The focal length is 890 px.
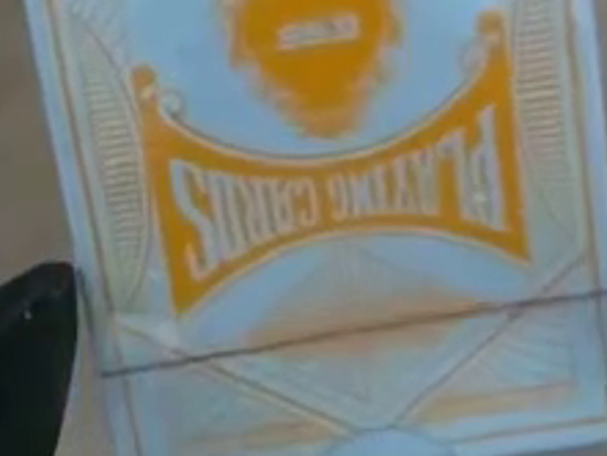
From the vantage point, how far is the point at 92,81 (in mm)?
102

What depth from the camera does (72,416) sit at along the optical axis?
0.442 ft

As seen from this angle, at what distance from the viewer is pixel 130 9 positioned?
10.1cm

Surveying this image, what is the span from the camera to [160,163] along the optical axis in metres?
0.105

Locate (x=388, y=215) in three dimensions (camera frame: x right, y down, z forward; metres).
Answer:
(0.010, -0.002, 0.108)

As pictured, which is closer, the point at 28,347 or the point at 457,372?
the point at 28,347

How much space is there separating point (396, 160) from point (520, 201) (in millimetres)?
16

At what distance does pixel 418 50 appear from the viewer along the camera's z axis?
10.4 centimetres

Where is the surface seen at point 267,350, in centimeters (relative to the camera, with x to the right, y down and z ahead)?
(-0.4, 1.5, 11.2)

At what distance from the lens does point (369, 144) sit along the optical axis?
10.6cm

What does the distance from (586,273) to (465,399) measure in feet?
0.072

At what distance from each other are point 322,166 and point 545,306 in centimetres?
3.3

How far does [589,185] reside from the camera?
109 mm

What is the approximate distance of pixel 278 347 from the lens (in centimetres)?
11.2

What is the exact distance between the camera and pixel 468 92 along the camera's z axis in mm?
105

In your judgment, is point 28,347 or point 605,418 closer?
point 28,347

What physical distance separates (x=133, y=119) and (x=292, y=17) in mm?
22

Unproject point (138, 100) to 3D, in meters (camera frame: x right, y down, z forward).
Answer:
(-0.019, -0.015, 0.103)

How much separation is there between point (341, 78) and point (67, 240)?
4.9cm
